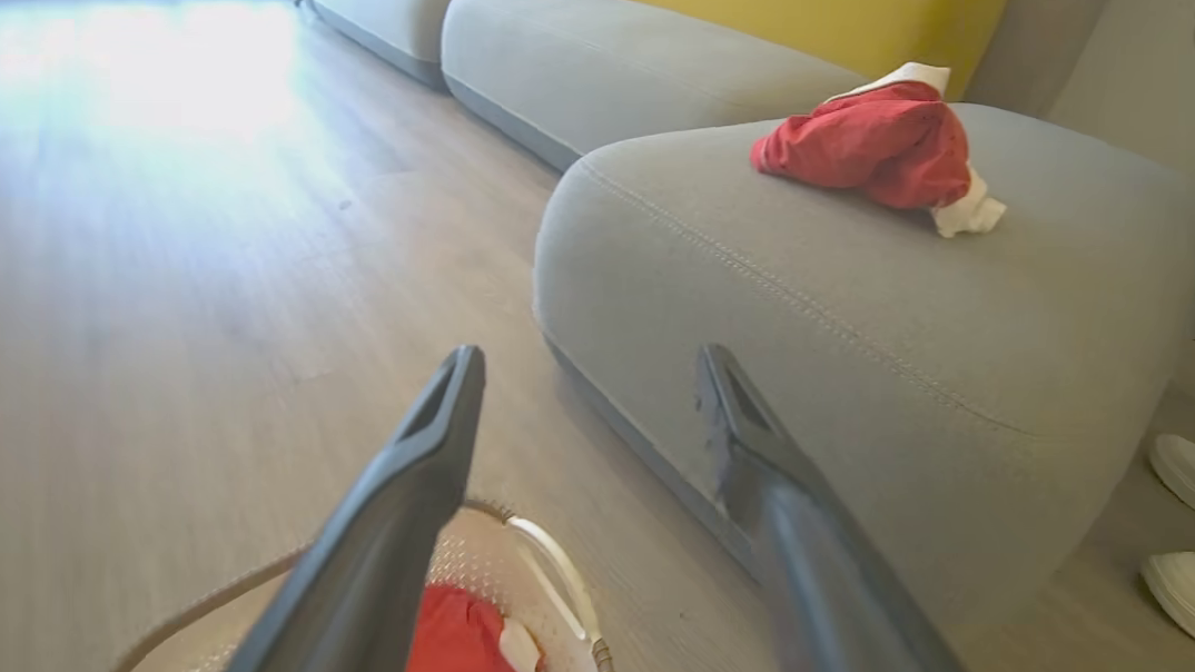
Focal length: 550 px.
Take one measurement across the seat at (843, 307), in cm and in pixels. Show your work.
Actual size ≈ 56.4 cm
Endpoints: (556, 188), (1144, 432)
Size in pixels = √((1144 - 556)² + (432 - 188)²) = 637 px
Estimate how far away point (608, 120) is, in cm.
113.9
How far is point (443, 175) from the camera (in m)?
1.30
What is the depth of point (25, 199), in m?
0.99
